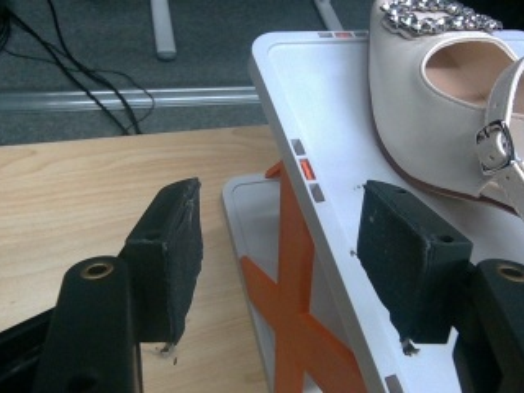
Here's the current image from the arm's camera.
### How far into the scene is the metal buckle, counting from the camera? (in metres)
0.120 meters

### Looking at this picture, how long is the metal buckle? (in metres)
0.016 meters

